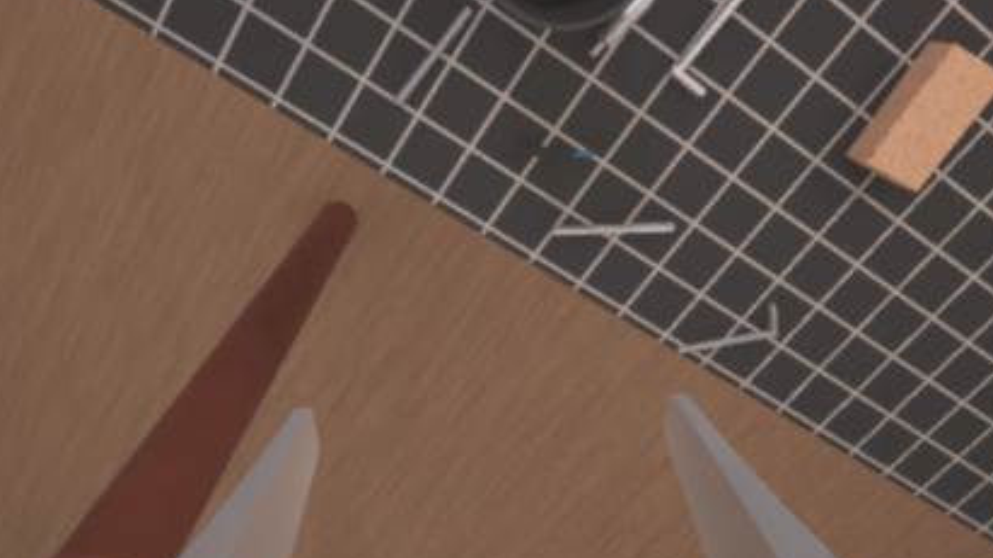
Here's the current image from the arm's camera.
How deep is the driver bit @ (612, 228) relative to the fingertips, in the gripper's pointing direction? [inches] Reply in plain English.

To be level with the driver bit @ (612, 228), the gripper must still advance 10.2 inches.

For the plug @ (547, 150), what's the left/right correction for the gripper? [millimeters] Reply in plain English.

The off-center distance of the plug @ (547, 150) from the gripper centerline is 43 millimeters to the right.

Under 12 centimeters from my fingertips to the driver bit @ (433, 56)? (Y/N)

N

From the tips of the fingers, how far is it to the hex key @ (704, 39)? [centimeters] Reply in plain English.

Distance from the claw tips to the hex key @ (704, 39) is estimated at 29.9 centimeters.

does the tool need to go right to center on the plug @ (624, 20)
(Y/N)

Y

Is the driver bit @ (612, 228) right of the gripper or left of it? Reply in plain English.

From the hand's current position, the driver bit @ (612, 228) is to the right.

